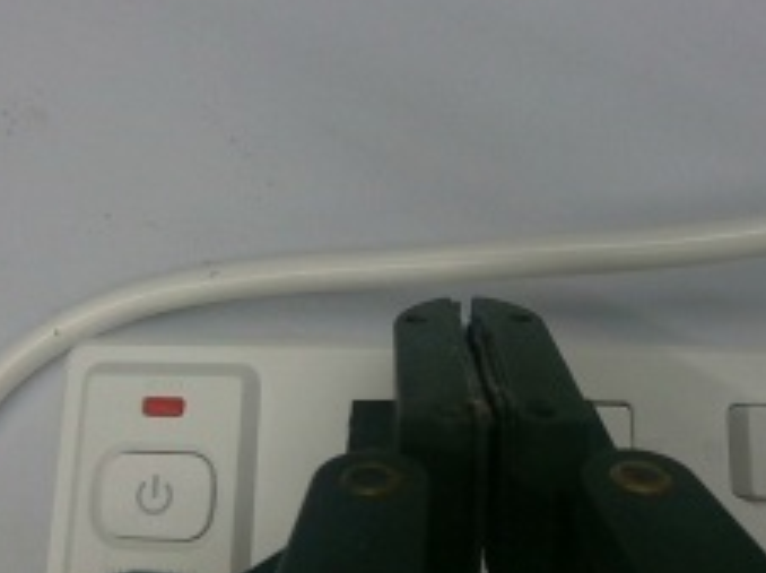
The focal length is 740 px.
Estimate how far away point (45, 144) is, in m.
0.153
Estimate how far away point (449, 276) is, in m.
0.125
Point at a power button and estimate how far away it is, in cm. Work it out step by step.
Position in the image: (157, 483)
Endpoints: (99, 496), (215, 496)
Span in pixels = 215 − 99 = 116 px
True span ≈ 1.8 cm
Depth = focal length × true span ÷ span in pixels = 740 × 1.8 ÷ 116 = 11.5 cm
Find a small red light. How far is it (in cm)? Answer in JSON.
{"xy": [157, 405], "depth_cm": 11.2}
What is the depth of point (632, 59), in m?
0.144
